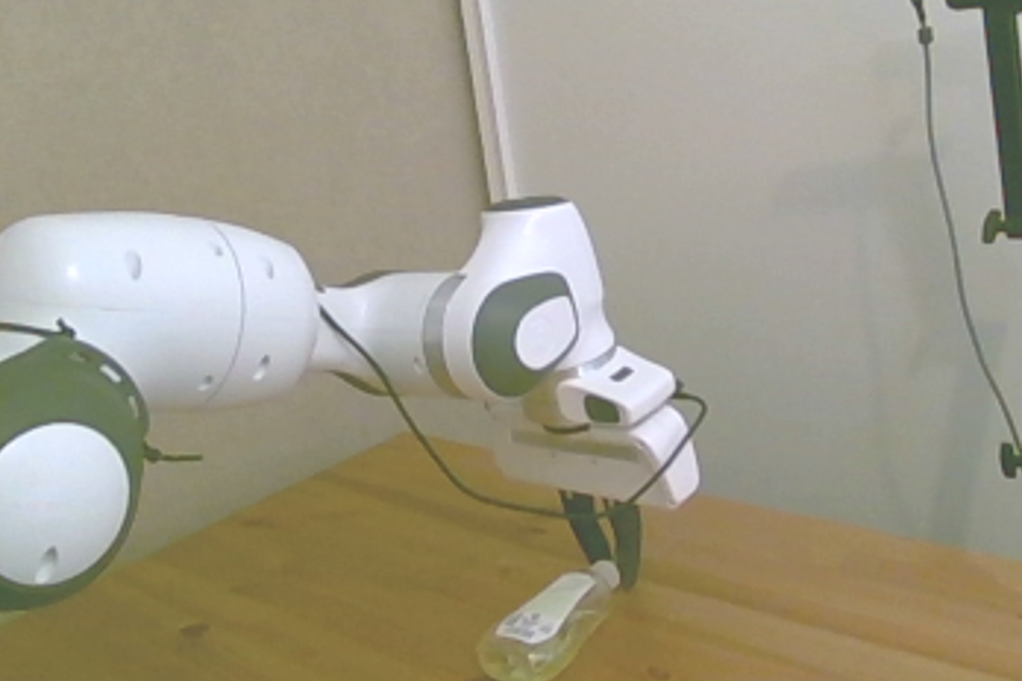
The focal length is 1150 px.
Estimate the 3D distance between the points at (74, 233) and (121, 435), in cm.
11.5
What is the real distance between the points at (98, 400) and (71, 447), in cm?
2.9
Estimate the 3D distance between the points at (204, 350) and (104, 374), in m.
0.071
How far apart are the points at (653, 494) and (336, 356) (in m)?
0.270
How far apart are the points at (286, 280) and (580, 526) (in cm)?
44.0
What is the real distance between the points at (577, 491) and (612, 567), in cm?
8.7
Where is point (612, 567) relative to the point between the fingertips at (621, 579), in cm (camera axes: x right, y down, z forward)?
-0.7, -0.8, 1.1
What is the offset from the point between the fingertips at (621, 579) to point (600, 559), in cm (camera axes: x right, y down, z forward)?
-1.8, -1.8, -0.1
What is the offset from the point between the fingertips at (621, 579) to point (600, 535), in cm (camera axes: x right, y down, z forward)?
-1.8, -3.9, -0.3
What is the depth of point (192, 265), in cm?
59.6
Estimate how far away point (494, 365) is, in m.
0.803
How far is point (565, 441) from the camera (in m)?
0.956
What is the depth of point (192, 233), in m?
0.612
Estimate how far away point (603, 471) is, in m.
0.935
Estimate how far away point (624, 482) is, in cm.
92.5
